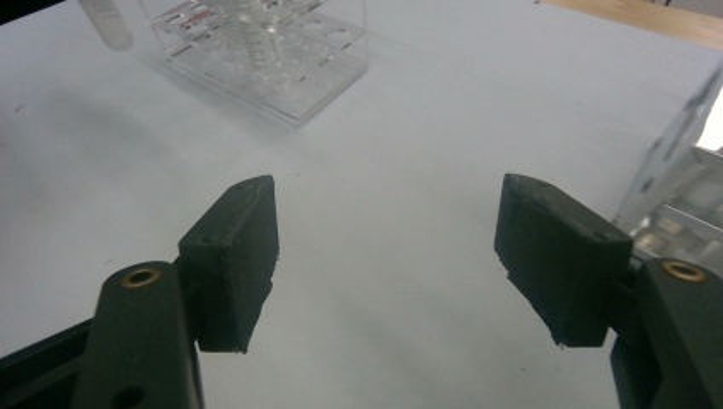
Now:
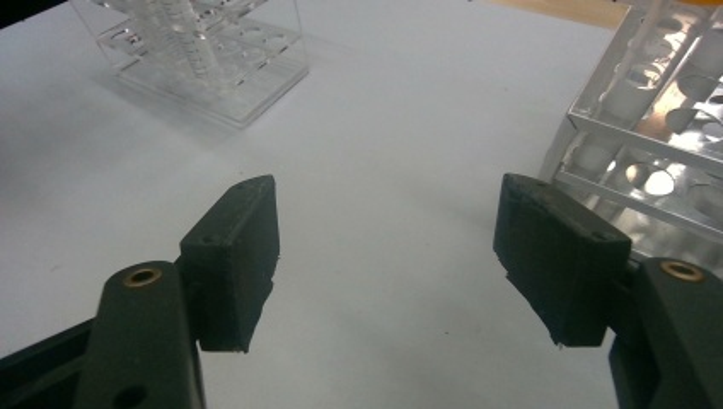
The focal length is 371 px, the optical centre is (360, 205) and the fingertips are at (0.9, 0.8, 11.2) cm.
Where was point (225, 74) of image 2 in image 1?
[285, 68]
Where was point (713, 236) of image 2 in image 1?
out of view
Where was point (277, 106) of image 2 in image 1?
[334, 105]
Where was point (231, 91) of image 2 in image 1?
[290, 86]
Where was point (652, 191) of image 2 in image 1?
out of view
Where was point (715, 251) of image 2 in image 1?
out of view
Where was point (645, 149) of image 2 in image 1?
out of view
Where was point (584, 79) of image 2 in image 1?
[669, 98]
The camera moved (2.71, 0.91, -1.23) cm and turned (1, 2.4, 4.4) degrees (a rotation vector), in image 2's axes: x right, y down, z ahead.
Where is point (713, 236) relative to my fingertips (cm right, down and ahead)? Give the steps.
In image 1: out of view, so can't triangulate
Depth ≈ 14.4 cm
Right of the camera = (x − centre x) × depth ÷ focal length = (713 − 360) × 14.4 ÷ 371 = 13.7 cm
Down from the camera = (y − centre y) × depth ÷ focal length = (236 − 205) × 14.4 ÷ 371 = 1.2 cm
Offset = (right, down, depth) − fingertips = (13.7, 1.2, 14.4) − (0.9, 0.8, 11.2) = (12.8, 0.4, 3.2) cm
Between the fingers? no
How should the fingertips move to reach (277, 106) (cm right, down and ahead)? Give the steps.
In image 1: (334, 105)
Lens distortion: small
With the camera's turn undone = (334, 105) rotated by (-1, -2.4, -4.4) degrees = (311, 114)
Parallax in x = 311 − 277 = 34 px
Pixels from centre = 311 − 360 = -49 px
Depth = (focal length × move right − pixels from centre × move ahead) ÷ parallax = (371 × 2.71 − (-49) × (-1.23)) ÷ 34 = (1005.41 − 60.27) ÷ 34 = 945.14 ÷ 34 = 27.8 cm
Right of the camera = (x − centre x) × depth ÷ focal length = (277 − 360) × 27.8 ÷ 371 = -6.2 cm
Down from the camera = (y − centre y) × depth ÷ focal length = (106 − 205) × 27.8 ÷ 371 = -7.4 cm
Offset = (right, down, depth) − fingertips = (-6.2, -7.4, 27.8) − (0.9, 0.8, 11.2) = (-7.1, -8.2, 16.6) cm
Between the fingers? no
